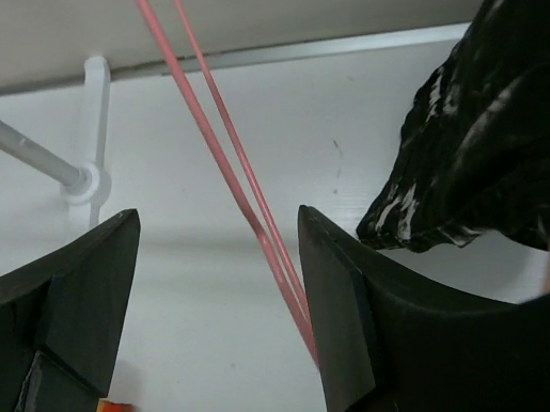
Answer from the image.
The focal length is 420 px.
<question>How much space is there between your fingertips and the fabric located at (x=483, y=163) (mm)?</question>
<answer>140 mm</answer>
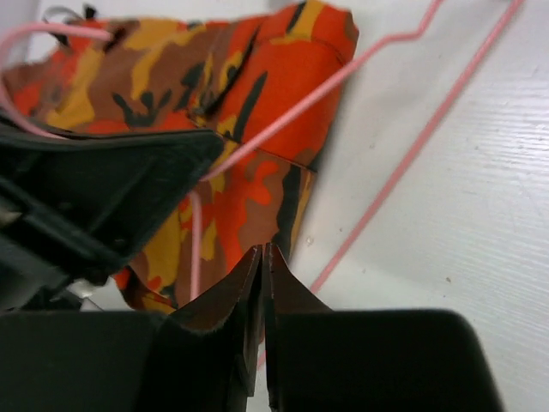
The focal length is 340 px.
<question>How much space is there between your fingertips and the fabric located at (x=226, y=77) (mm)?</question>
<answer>174 mm</answer>
